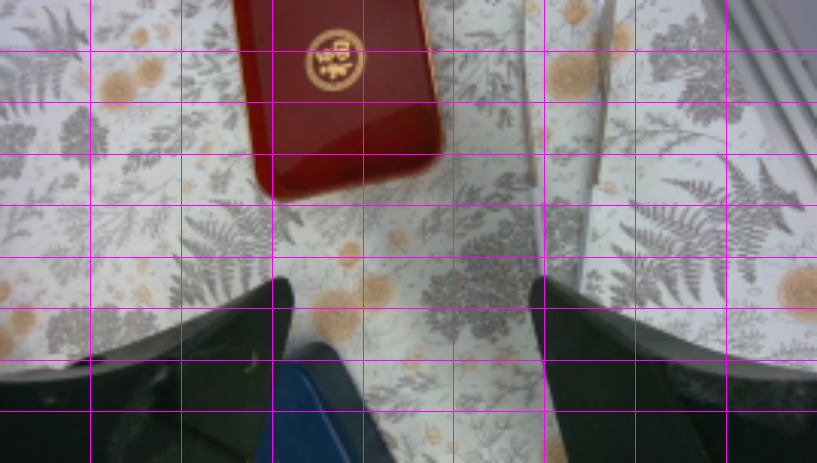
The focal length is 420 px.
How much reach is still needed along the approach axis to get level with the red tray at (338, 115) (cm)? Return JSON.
{"estimate_cm": 23.4}
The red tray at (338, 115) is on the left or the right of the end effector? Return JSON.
{"estimate": "left"}
